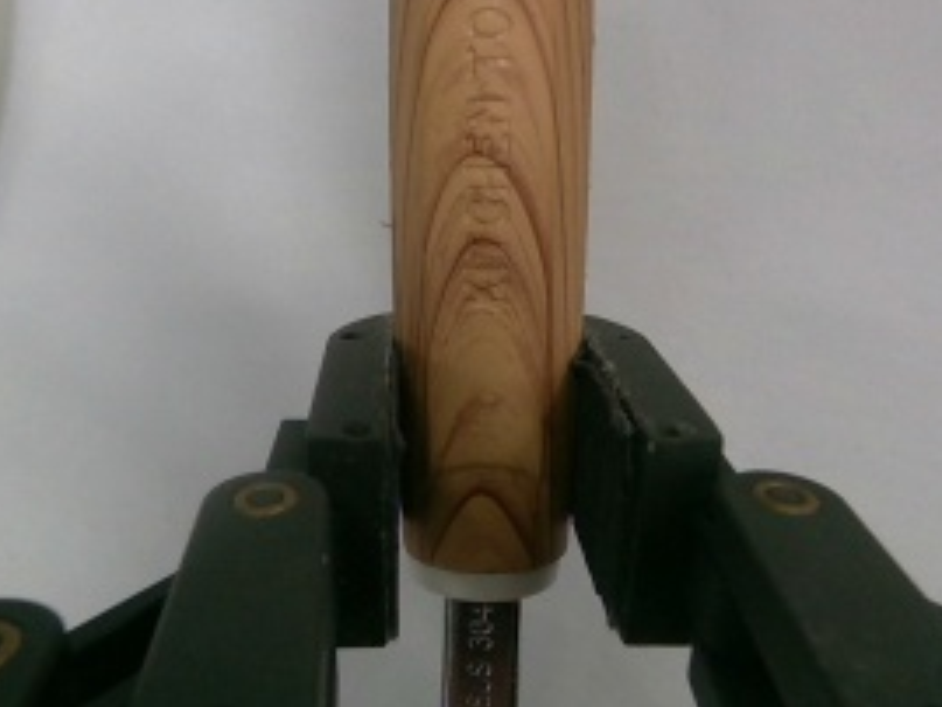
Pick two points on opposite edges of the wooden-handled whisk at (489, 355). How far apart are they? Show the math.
True size ≈ 2.0 cm
Edges: (404, 355), (572, 355)
Apparent size = 572 − 404 = 168 px
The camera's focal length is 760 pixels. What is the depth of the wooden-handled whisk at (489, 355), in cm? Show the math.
Distance = focal length × true size / apparent size = 760 × 2.0 / 168 = 9.0 cm
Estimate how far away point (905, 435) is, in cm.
13.5
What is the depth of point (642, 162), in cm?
13.4
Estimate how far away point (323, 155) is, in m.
0.135
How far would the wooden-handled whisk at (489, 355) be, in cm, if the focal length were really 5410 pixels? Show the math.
Distance = focal length × true size / apparent size = 5410 × 2.0 / 168 = 64.4 cm
